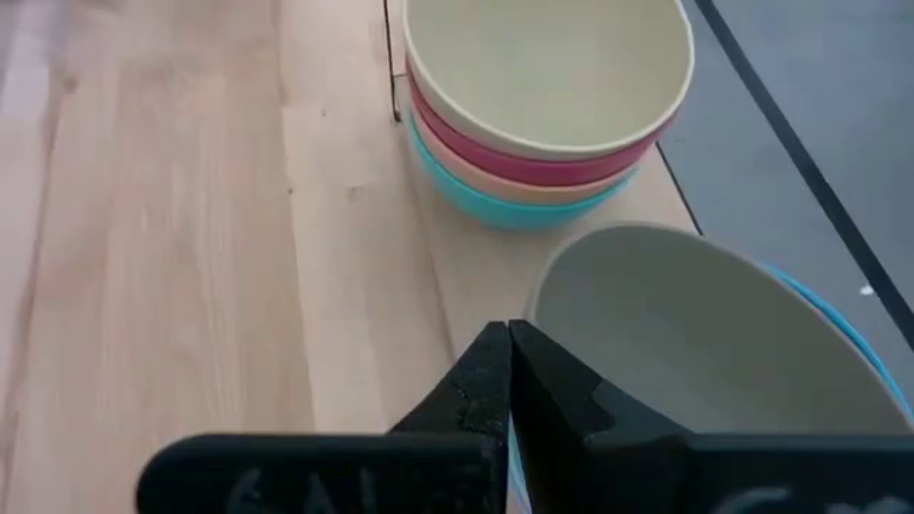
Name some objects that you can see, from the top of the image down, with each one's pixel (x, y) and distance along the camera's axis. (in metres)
- peach bowl: [550, 80], 0.297 m
- pink bowl: [533, 172], 0.221 m
- peach bowl: [503, 189], 0.239 m
- blue bowl: [490, 210], 0.269 m

